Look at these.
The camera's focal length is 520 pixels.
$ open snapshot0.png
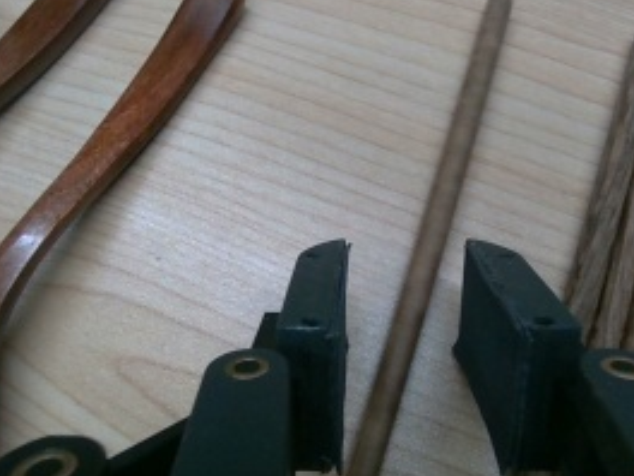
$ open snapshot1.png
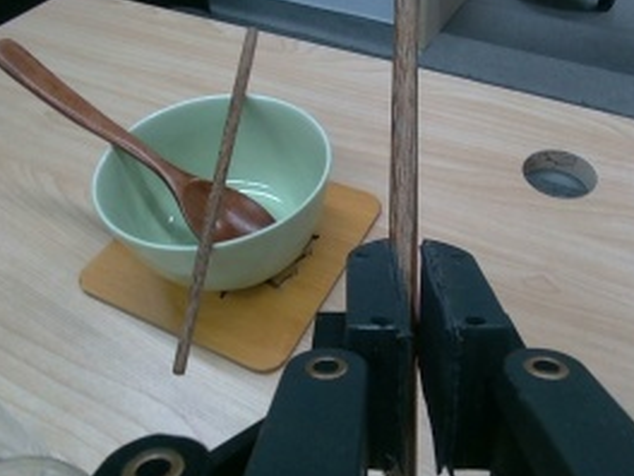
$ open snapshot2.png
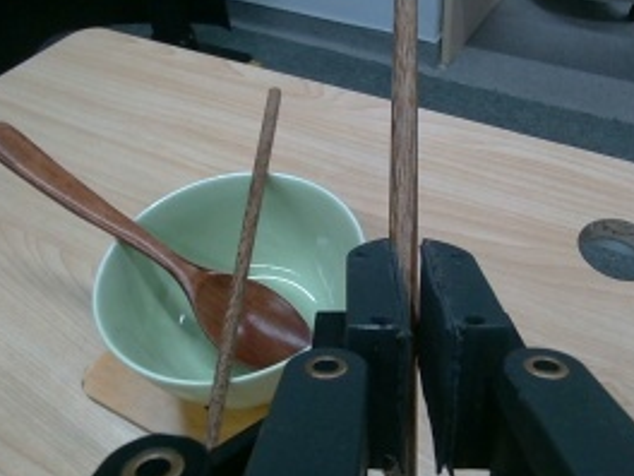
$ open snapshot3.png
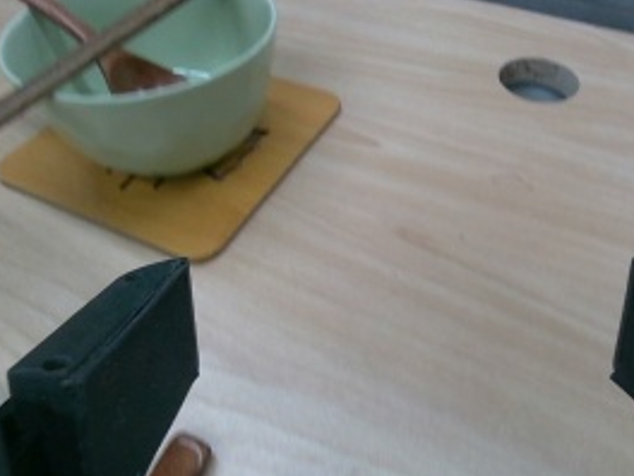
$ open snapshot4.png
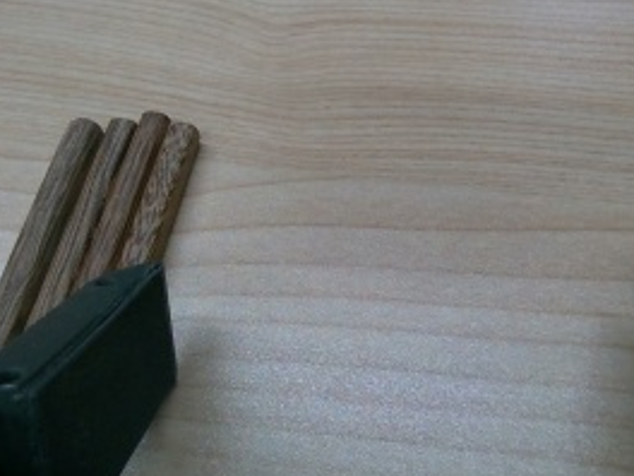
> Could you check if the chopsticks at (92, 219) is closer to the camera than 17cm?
yep
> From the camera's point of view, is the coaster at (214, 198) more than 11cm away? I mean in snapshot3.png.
yep
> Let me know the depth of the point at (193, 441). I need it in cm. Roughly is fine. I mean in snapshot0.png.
6
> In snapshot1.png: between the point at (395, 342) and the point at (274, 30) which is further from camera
point at (274, 30)
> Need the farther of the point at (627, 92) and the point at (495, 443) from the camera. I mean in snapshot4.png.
point at (627, 92)
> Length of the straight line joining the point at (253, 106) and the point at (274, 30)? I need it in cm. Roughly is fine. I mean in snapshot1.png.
152
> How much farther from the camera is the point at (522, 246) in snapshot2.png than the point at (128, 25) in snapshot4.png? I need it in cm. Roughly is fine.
16
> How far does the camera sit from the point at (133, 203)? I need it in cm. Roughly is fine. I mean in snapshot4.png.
11
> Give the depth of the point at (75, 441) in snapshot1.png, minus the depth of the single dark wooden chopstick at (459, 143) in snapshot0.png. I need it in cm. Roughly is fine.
13
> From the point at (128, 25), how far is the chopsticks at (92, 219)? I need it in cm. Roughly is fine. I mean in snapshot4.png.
7
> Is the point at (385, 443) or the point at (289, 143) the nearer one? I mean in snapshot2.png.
point at (385, 443)
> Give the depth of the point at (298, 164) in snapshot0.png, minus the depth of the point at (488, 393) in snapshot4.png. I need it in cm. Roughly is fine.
4
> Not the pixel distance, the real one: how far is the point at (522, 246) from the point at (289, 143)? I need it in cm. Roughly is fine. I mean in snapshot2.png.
19
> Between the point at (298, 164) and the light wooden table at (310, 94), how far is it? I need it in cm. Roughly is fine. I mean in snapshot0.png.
2
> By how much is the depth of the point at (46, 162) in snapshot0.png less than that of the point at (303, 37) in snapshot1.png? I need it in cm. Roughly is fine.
152
